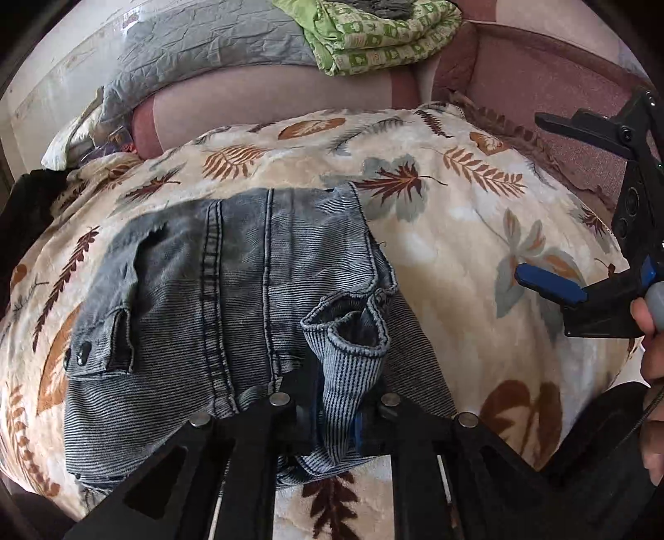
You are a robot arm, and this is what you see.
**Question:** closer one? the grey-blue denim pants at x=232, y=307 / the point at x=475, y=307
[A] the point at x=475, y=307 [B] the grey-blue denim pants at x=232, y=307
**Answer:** B

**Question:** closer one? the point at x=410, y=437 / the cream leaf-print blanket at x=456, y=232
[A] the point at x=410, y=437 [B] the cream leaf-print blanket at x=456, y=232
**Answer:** A

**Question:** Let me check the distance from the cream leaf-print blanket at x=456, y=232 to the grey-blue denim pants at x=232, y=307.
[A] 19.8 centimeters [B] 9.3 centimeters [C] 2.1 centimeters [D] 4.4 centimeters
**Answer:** A

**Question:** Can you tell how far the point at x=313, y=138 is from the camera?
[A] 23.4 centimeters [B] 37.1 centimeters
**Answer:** B

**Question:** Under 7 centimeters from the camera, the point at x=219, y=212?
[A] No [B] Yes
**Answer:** A

